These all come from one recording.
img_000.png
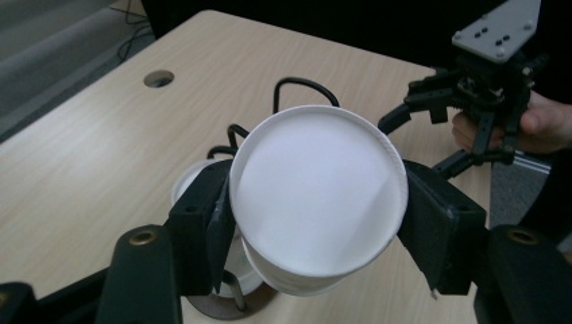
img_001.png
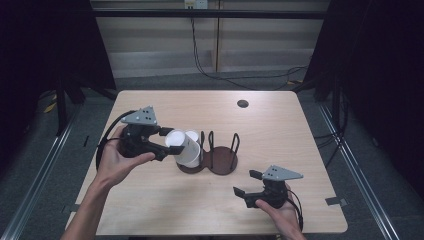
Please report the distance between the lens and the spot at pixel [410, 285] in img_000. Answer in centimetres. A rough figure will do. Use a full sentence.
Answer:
The spot at pixel [410, 285] in img_000 is at a depth of 29cm.
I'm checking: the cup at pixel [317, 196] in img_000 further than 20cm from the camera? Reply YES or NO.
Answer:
NO
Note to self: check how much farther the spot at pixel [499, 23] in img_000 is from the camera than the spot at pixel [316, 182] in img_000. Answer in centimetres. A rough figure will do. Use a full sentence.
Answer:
Relative to the camera, the spot at pixel [499, 23] in img_000 is deeper than the spot at pixel [316, 182] in img_000 by 17cm.
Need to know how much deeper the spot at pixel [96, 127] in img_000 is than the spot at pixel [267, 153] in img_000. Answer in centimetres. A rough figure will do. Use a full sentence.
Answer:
Behind the spot at pixel [267, 153] in img_000, at a greater camera distance, sits the spot at pixel [96, 127] in img_000, by 32cm.
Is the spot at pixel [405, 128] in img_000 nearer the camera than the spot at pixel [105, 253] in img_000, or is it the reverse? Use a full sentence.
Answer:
The spot at pixel [405, 128] in img_000 and the spot at pixel [105, 253] in img_000 differ in depth, and the closer of them is the spot at pixel [105, 253] in img_000.
